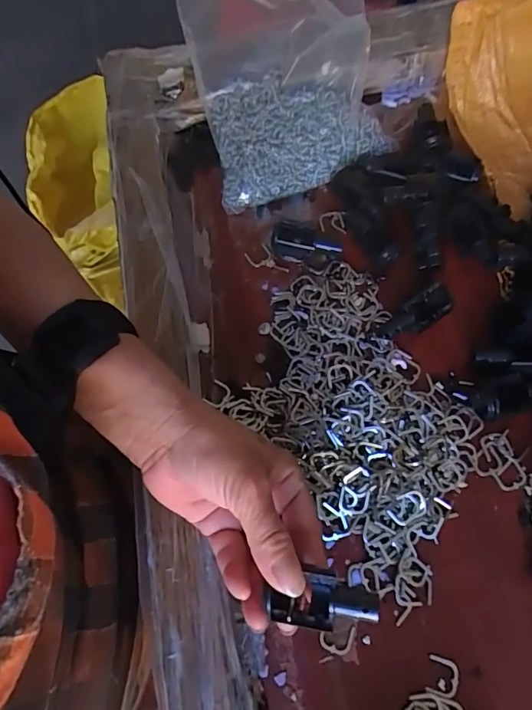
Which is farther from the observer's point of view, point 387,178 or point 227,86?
point 227,86

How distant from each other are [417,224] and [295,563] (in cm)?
25.6

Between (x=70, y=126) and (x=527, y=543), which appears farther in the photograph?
(x=70, y=126)

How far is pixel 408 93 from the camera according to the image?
41.8 centimetres

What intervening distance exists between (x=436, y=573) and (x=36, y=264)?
0.964 ft

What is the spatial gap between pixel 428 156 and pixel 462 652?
34.9 centimetres

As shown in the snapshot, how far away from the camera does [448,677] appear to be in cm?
25.2

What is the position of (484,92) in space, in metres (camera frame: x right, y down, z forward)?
(0.194, -0.232, 0.400)

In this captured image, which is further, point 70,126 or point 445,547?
point 70,126

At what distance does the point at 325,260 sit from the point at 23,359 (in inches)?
8.77

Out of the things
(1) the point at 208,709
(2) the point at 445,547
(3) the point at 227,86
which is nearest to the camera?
(1) the point at 208,709

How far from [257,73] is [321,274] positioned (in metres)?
0.189

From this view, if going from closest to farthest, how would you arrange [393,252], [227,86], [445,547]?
[445,547]
[393,252]
[227,86]

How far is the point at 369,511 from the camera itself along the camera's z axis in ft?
0.919

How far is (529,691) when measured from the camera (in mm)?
249

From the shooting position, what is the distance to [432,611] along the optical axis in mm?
265

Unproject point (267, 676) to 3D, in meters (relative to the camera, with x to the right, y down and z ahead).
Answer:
(0.001, 0.182, 0.256)

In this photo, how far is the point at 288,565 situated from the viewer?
0.680 feet

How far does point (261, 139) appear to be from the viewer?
0.372m

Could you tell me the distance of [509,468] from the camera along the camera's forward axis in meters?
0.291

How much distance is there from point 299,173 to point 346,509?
10.30 inches

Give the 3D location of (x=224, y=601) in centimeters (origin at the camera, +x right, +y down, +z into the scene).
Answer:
(-2.4, 14.4, 26.3)

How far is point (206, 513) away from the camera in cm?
24.8
